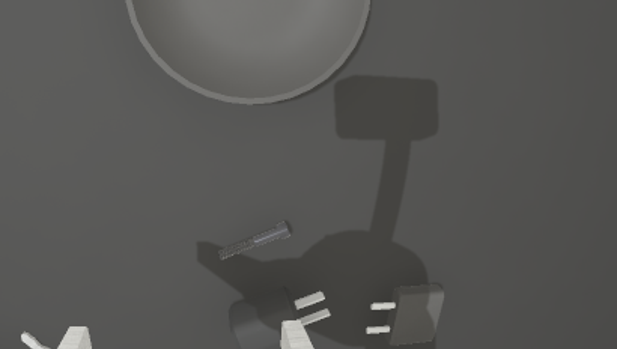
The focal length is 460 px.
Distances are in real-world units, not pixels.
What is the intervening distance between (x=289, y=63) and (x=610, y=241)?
321 millimetres

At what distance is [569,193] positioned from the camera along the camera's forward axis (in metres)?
0.32

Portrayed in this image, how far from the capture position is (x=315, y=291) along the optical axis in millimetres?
293

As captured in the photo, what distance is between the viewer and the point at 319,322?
30.1 cm

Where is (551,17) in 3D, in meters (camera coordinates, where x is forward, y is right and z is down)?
(0.282, 0.173, -0.105)

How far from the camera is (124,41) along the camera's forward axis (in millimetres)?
227

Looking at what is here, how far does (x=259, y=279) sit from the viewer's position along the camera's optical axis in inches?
11.11

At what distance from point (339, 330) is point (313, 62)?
0.18 m

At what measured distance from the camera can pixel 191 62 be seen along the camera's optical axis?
0.741 ft

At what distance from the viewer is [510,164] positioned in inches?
11.89

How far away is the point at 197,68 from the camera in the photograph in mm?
227

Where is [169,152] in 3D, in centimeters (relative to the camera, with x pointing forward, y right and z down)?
(24.9, -7.7, -1.2)
